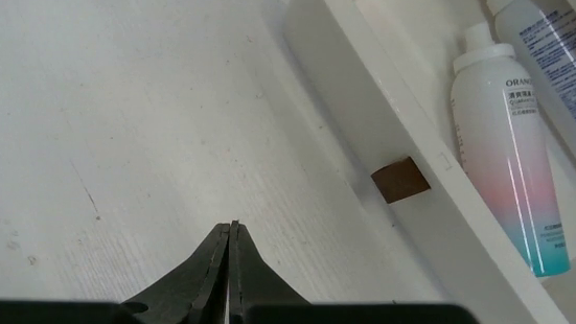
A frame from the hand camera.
Q: If the pink tube swapped spots with whatever lies at the centre of the frame, would the centre item head left or right?
A: right
Q: Which way should the camera turn, right or left, for the pink tube to still be visible after whatever is at the centre of the current view has left the frame?
A: right
